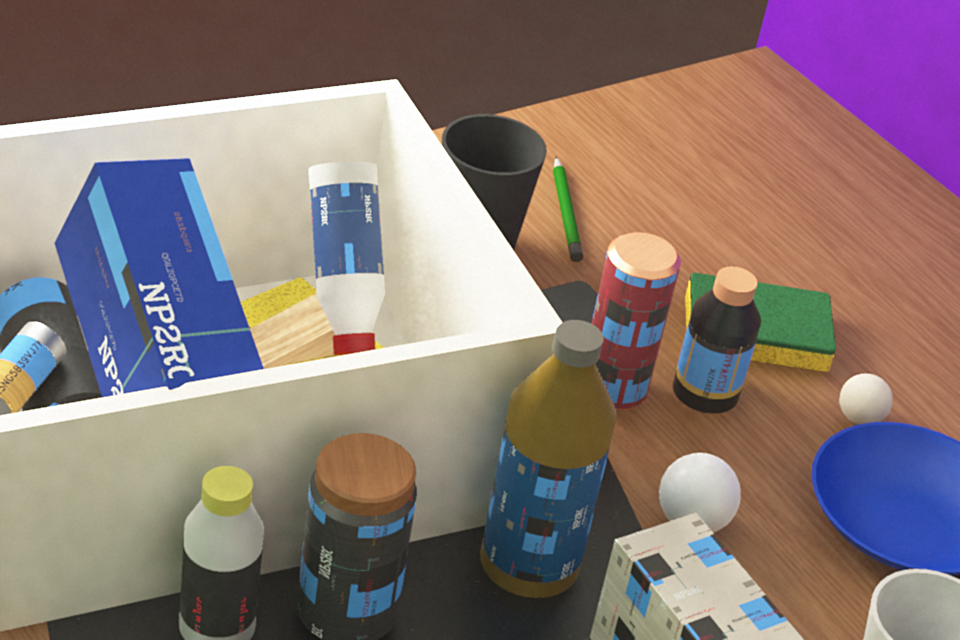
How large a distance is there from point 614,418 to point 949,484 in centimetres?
33.2

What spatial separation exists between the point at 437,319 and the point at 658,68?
186.1 centimetres

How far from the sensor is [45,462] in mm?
1128

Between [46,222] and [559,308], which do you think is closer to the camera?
[46,222]

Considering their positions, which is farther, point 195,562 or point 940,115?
point 940,115

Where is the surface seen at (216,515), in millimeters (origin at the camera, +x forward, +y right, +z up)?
(1152, -158, -117)

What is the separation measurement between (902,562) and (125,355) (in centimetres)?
54.3

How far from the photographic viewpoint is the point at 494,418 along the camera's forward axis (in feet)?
4.151

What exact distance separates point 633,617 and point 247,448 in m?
0.264

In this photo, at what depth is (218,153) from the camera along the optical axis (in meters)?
1.401

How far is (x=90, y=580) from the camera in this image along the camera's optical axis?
1207 millimetres

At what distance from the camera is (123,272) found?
3.888 feet

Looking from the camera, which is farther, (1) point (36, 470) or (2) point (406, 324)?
(2) point (406, 324)

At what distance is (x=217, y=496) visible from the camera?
45.00 inches

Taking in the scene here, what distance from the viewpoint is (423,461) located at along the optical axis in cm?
126.4

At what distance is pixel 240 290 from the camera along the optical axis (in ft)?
4.887

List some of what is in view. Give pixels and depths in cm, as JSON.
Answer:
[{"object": "ball", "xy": [866, 399], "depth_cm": 144.7}, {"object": "bottle", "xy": [221, 560], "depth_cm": 116.0}]

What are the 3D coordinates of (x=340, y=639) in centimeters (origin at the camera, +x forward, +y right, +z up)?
(122.2, -8.9, -20.3)
